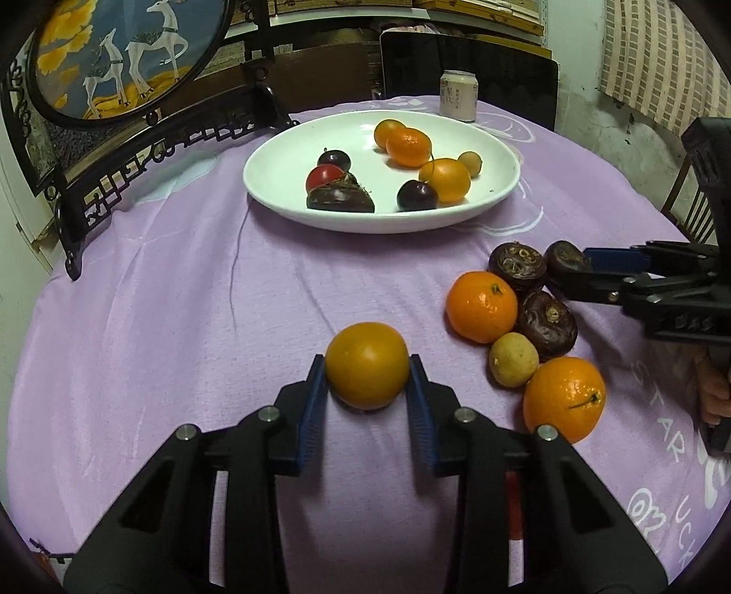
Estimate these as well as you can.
the surface at [454, 412] observed depth - 0.078 metres
depth to the surface at [166, 300] - 0.166 metres
the surface at [476, 117] range from camera - 0.408 metres
depth of the surface at [437, 310] - 0.152 metres
z offset the surface at [272, 361] from the surface at [523, 362] - 0.027 metres
dist the surface at [166, 300] to the surface at [476, 117] - 0.527 metres
the surface at [437, 310] / the surface at [454, 412] distance - 0.080 metres
the surface at [415, 76] depth - 2.087 metres
